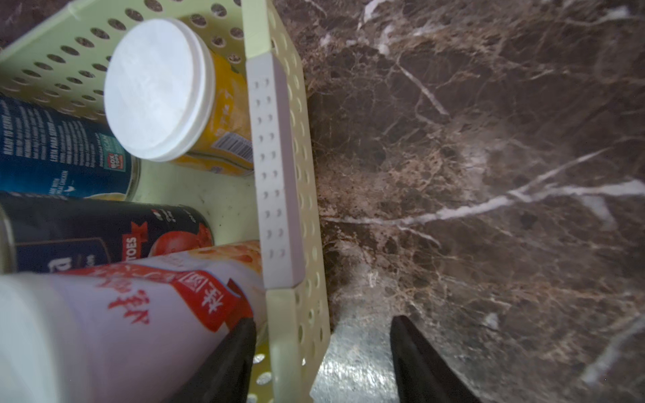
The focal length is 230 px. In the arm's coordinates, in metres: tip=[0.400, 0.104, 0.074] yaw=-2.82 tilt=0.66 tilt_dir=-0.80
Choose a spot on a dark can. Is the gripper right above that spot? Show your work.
Dark can: at (63, 155)
Going straight down, the gripper lands at: (321, 330)
Offset right in the image ≈ -0.201 m
Offset up in the image ≈ 0.088 m
Image right, in the arm's axes = (cos(yaw), sin(yaw)) = (cos(-2.82), sin(-2.82)) = (-0.949, -0.316)
Image up, in the arm's axes = (-sin(yaw), cos(yaw)) = (0.316, -0.949)
Move = offset right × image right + offset up × image up = -0.201 × (-0.949, -0.316) + 0.088 × (0.316, -0.949) = (0.219, -0.020) m
Target = tip + move = (0.400, 0.104) + (0.219, -0.020) = (0.619, 0.084) m
Distance to move = √(0.219² + (-0.020)²) = 0.220 m
Lined up (within 0.02 m)? 0.220 ≥ 0.02, so no
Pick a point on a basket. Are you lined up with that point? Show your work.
Basket: at (54, 66)
Going straight down, the gripper lands at: (321, 330)
Offset right in the image ≈ -0.186 m
Offset up in the image ≈ 0.140 m
Image right, in the arm's axes = (cos(yaw), sin(yaw)) = (cos(-2.82), sin(-2.82)) = (-0.949, -0.316)
Image up, in the arm's axes = (-sin(yaw), cos(yaw)) = (0.316, -0.949)
Move = offset right × image right + offset up × image up = -0.186 × (-0.949, -0.316) + 0.140 × (0.316, -0.949) = (0.221, -0.074) m
Target = tip + move = (0.400, 0.104) + (0.221, -0.074) = (0.621, 0.030) m
Distance to move = √(0.221² + (-0.074)²) = 0.233 m
Lined up (within 0.02 m)? 0.233 ≥ 0.02, so no
